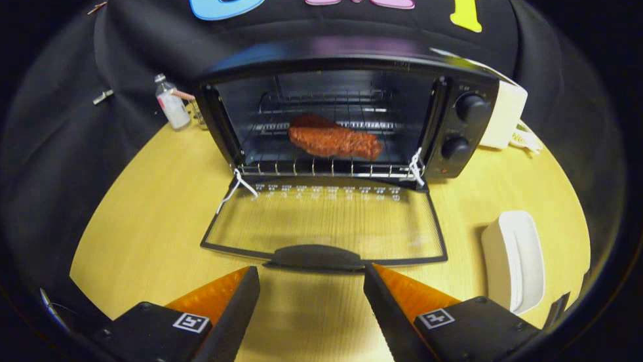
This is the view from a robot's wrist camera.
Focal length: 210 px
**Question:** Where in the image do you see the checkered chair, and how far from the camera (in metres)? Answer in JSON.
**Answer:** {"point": null, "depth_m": null}

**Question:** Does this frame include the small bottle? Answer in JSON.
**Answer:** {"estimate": true}

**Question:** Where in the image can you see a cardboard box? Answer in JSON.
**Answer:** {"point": null}

